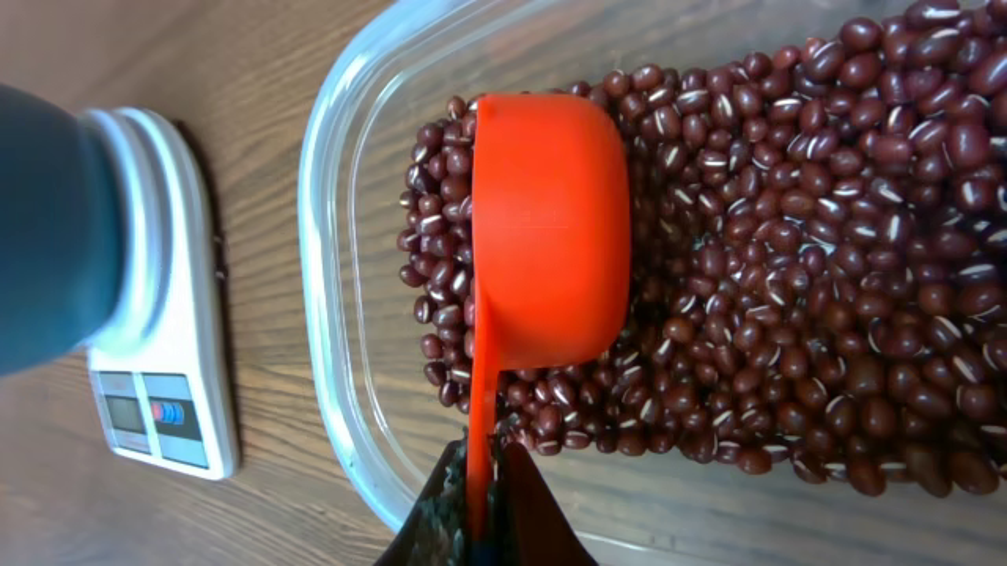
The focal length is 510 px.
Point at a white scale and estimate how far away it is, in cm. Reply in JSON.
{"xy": [154, 354], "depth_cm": 29.3}
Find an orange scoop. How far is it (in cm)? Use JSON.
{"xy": [551, 183], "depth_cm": 9.9}
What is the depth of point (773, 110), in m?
0.113
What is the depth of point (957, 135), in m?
0.089
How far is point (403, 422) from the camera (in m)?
0.213
